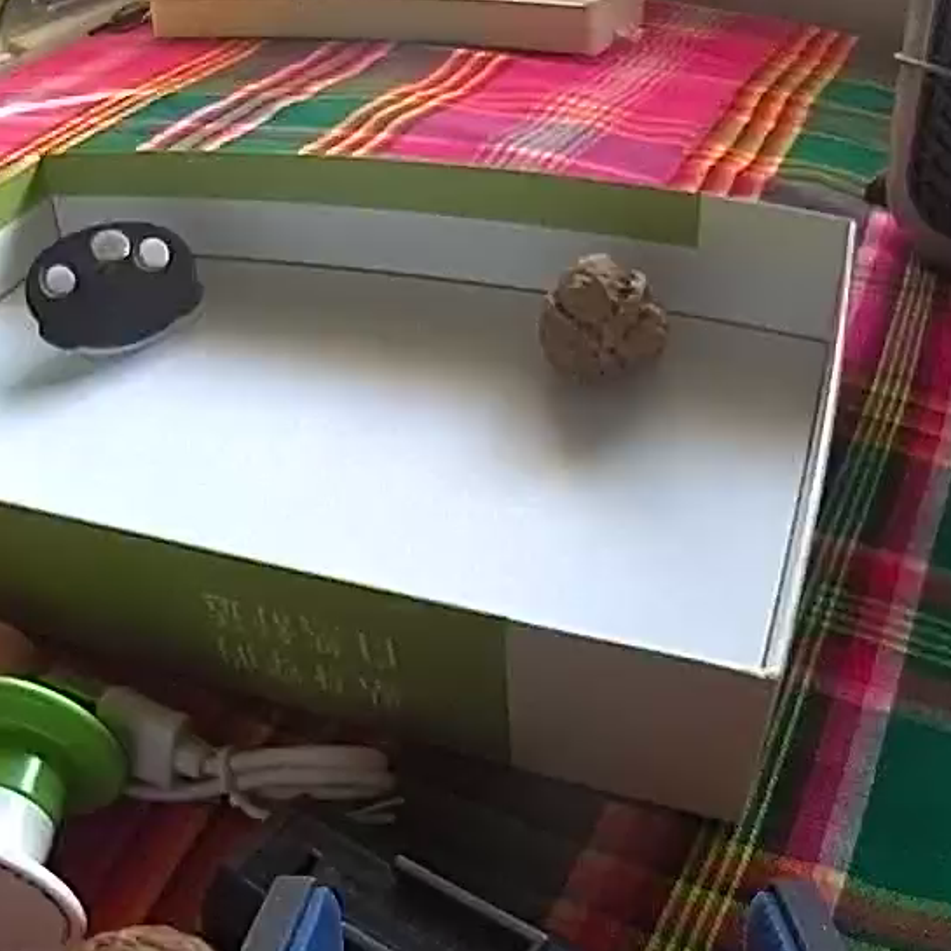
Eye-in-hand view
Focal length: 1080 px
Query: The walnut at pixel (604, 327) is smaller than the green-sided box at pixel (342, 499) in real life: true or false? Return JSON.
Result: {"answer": "true"}
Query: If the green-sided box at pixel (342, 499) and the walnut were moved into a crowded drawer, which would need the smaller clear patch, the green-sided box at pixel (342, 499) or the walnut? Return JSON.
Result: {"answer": "the walnut"}
